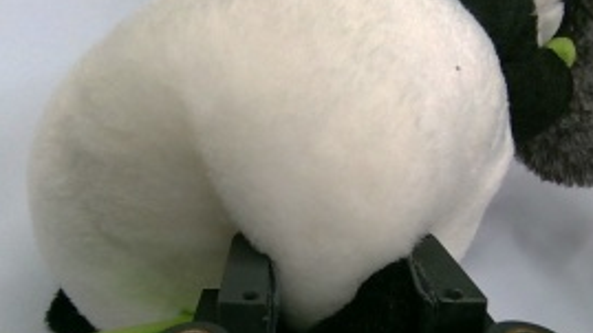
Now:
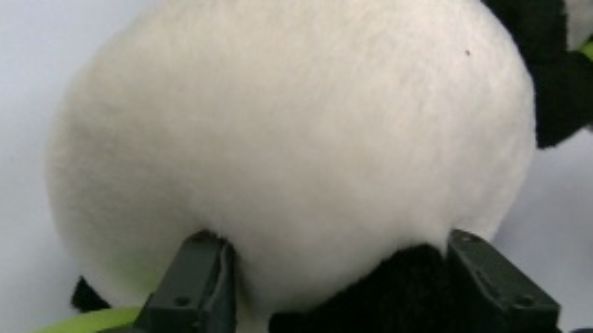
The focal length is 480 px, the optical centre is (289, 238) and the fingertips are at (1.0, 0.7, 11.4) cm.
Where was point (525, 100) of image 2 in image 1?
[502, 114]
